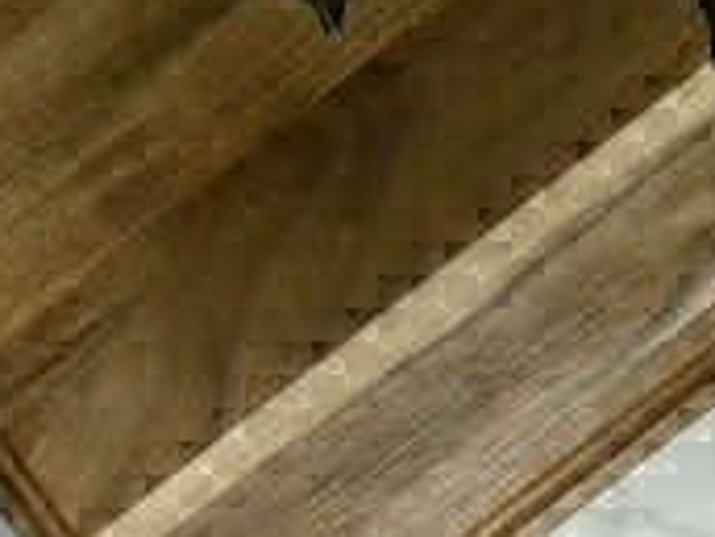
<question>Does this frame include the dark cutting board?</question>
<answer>Yep.</answer>
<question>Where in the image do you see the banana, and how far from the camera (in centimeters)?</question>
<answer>There isn't a banana in this view.</answer>
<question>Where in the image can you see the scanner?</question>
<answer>I can't find the scanner in this picture.</answer>
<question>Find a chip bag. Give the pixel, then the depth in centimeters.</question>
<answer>I can't spot any chip bag.</answer>
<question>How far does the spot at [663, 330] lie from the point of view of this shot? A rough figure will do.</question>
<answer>Measured from the camera, the spot at [663, 330] is 43 cm away.</answer>
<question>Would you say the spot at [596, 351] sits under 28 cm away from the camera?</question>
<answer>Nope.</answer>
